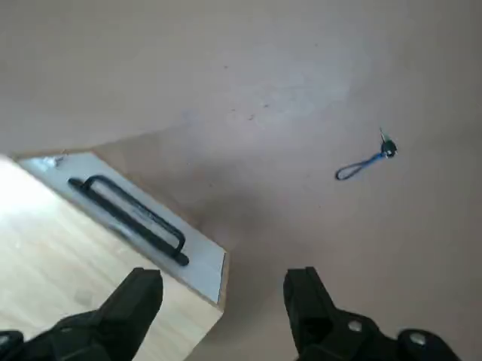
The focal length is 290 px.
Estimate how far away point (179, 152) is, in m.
0.56
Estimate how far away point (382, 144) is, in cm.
55.8
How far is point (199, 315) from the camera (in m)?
0.39
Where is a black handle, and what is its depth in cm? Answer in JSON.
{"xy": [84, 187], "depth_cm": 40.4}
